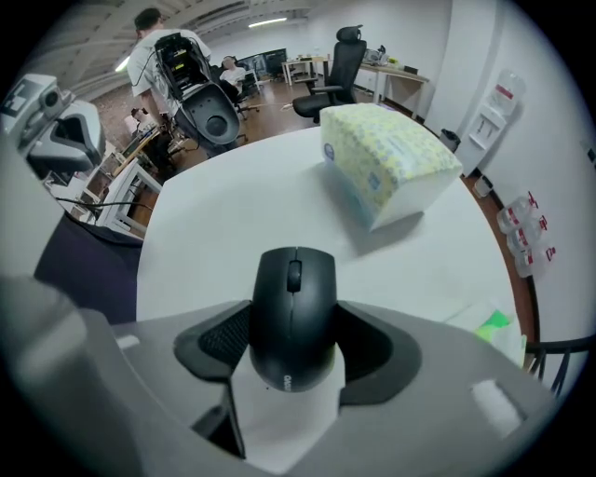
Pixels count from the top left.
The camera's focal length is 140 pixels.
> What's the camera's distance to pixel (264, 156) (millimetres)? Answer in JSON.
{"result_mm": 230}
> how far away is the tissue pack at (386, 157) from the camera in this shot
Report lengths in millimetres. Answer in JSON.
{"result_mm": 82}
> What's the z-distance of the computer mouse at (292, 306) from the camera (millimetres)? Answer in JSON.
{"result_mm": 93}
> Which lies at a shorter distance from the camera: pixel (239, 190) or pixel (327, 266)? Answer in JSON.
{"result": "pixel (327, 266)"}
